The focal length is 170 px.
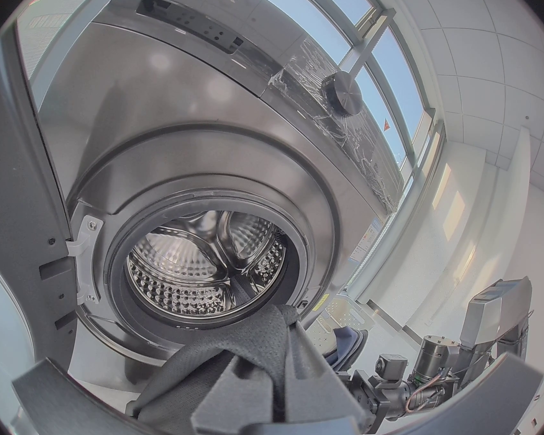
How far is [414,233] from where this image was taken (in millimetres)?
1722

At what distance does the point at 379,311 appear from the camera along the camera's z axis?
177.6 cm

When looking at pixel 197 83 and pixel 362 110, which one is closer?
pixel 197 83

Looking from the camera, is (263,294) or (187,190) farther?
(263,294)

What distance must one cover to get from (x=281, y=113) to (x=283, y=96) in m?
0.020

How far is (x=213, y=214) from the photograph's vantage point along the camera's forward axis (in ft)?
1.536

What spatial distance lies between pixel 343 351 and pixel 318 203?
1.926ft

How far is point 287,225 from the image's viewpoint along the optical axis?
229 millimetres

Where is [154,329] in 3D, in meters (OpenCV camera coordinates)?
(-0.209, 0.194, 0.216)

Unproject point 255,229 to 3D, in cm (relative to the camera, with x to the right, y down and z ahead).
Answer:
(-5.6, 4.1, 57.1)

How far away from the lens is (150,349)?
0.675 feet

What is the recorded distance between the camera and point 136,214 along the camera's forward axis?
0.475ft

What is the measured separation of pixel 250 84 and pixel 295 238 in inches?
8.01

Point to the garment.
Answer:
(248, 354)

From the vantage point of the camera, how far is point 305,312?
352mm

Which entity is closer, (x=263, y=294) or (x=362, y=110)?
(x=362, y=110)

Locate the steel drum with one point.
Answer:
(204, 264)

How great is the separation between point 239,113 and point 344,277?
0.386m

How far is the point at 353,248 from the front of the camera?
32.7cm
